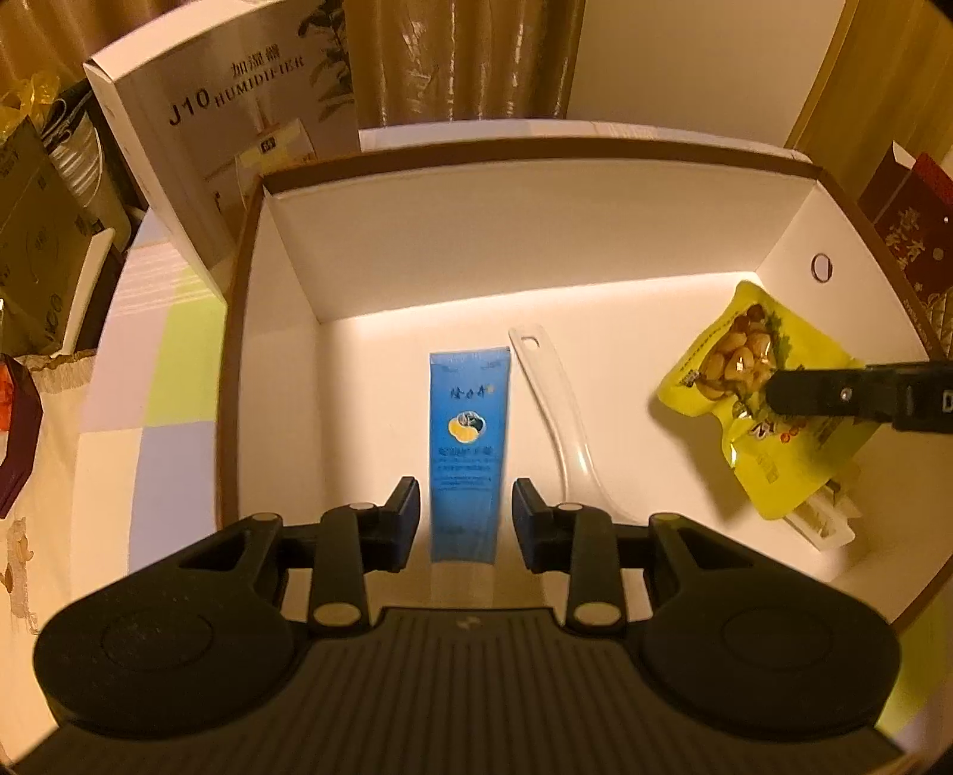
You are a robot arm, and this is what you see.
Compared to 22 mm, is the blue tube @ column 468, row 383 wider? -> Yep.
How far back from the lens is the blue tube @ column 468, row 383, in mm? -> Depth: 241 mm.
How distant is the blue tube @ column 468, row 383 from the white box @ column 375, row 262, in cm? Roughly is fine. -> About 8 cm apart.
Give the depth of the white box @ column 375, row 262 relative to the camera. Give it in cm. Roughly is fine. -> Looks like 23 cm.
